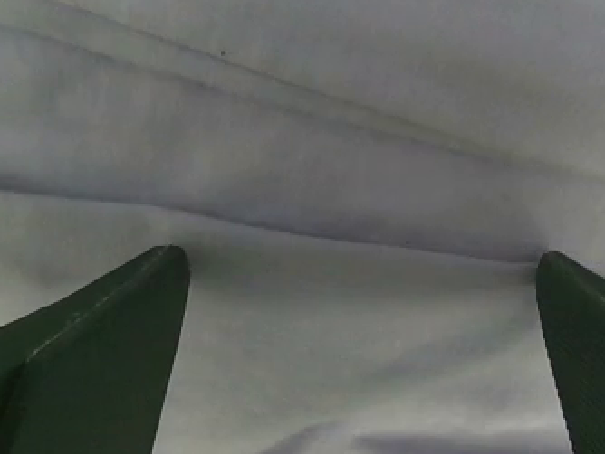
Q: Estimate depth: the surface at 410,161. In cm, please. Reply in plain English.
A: Seen from the camera, the surface at 410,161 lies at a depth of 14.1 cm.
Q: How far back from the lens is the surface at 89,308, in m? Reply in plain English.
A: From the lens, the surface at 89,308 is about 0.111 m away.
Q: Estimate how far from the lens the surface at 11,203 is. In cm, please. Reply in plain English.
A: Measured from the camera, the surface at 11,203 is 16.0 cm away.
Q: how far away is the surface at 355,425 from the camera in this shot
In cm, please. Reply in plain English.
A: The range from the camera to the surface at 355,425 is 18.2 cm.
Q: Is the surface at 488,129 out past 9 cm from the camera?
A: yes
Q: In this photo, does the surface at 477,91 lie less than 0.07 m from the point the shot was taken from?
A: no
